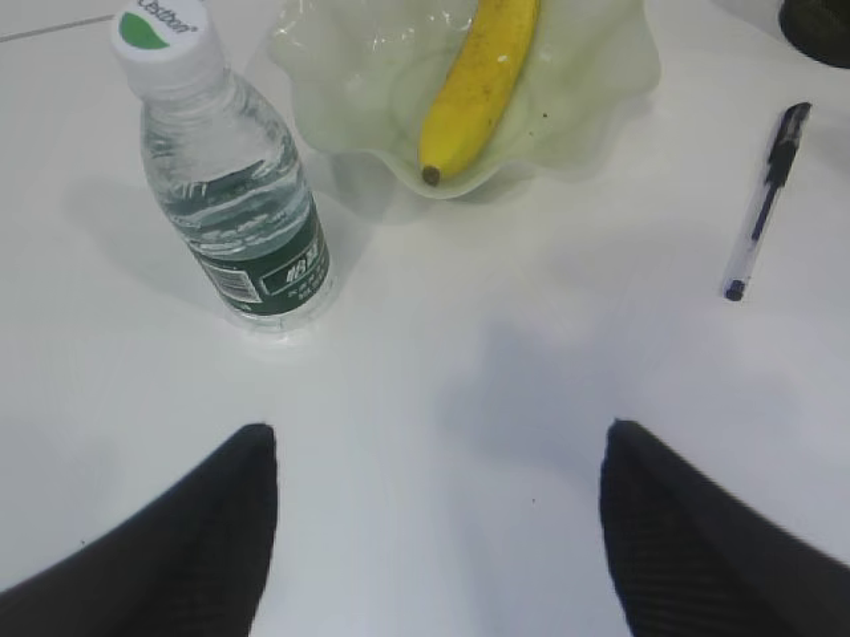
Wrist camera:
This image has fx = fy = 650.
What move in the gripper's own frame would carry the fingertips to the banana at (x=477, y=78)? Right by 1.0in, then up by 2.1in, then forward by 11.8in.
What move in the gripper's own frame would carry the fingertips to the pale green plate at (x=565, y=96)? Right by 3.3in, then up by 1.7in, then forward by 13.1in.
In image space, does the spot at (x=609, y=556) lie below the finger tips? Yes.
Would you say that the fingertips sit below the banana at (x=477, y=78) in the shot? Yes.
